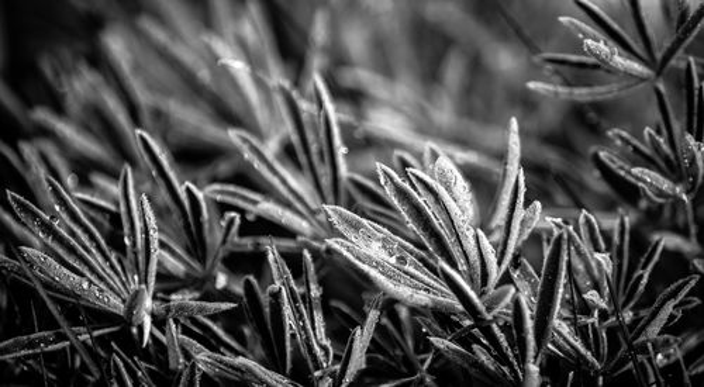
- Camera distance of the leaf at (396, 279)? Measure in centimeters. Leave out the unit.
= 19.4
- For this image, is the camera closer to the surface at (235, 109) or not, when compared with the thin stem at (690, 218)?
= nope
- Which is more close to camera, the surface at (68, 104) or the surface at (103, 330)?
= surface at (103, 330)
